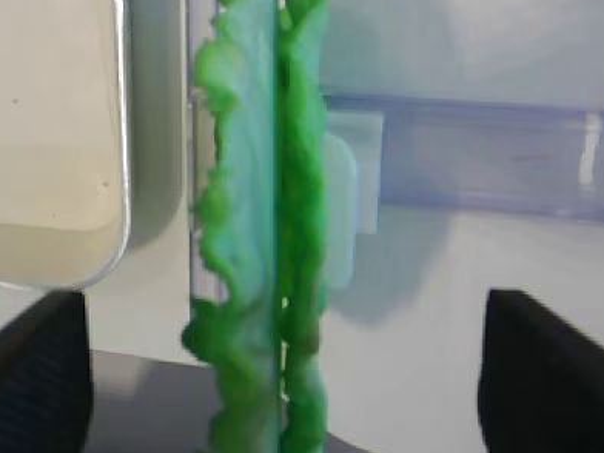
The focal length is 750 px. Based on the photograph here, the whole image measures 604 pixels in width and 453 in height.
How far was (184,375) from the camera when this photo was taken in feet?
1.811

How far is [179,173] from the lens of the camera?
0.795 ft

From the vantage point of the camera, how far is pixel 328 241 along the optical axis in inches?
7.00

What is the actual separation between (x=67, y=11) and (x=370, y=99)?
0.097 meters

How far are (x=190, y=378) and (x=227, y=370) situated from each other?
0.451m

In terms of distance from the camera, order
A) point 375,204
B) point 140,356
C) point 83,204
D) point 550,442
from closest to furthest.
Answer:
point 550,442, point 375,204, point 83,204, point 140,356

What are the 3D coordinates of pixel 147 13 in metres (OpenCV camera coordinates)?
(-0.047, -0.065, 0.225)

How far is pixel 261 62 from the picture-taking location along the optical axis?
12.5cm

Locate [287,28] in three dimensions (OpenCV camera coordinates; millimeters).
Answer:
(-3, -40, 148)

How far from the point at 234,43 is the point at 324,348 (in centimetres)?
16.0

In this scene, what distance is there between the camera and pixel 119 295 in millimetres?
264

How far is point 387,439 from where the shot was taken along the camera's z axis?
27.0 centimetres

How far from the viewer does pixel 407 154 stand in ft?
0.748

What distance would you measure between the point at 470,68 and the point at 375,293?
3.10 inches

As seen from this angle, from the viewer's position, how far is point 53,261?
9.60 inches

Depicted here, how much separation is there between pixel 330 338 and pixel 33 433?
165 millimetres

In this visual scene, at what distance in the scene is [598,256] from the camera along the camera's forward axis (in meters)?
0.230

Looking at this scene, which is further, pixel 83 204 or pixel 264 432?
pixel 83 204

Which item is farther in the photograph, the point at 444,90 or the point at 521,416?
the point at 444,90

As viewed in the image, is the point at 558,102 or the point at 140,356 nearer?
the point at 558,102

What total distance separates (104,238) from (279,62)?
0.414 ft

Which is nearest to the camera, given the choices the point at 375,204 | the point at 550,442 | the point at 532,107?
the point at 550,442

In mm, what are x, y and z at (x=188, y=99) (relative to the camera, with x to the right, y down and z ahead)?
(-35, -40, 233)
